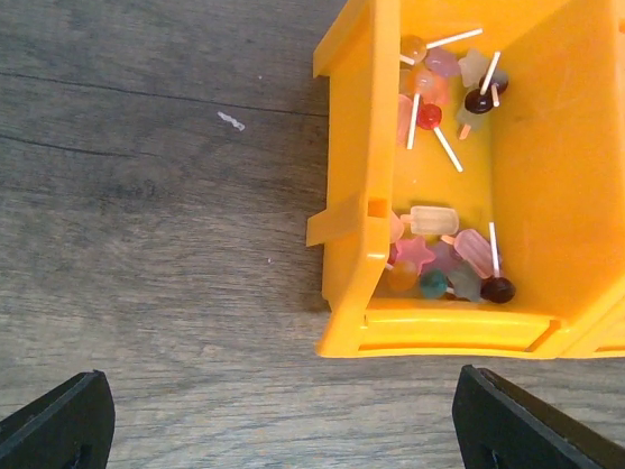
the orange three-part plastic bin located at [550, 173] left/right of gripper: right
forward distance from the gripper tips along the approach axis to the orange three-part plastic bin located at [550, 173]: 13.3 centimeters
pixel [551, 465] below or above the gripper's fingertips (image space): below
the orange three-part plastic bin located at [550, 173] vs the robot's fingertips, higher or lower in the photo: higher
